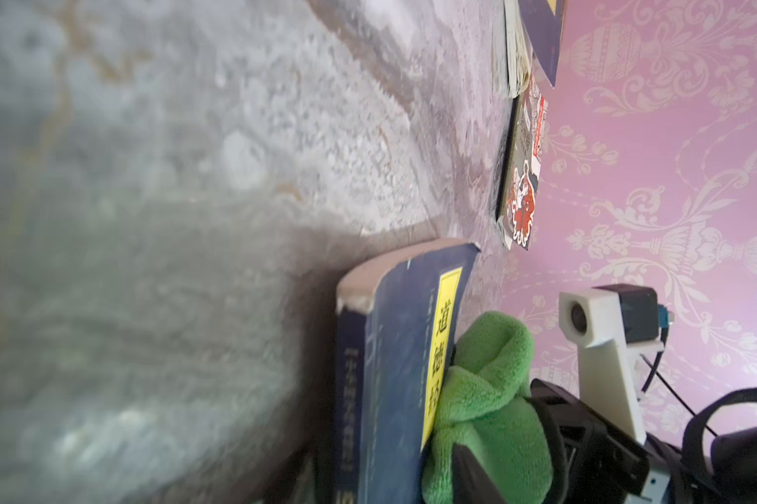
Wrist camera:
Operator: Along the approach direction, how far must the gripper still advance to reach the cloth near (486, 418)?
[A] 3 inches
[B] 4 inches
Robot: [A] 3 inches
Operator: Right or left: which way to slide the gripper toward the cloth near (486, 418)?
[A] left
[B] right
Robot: [B] right
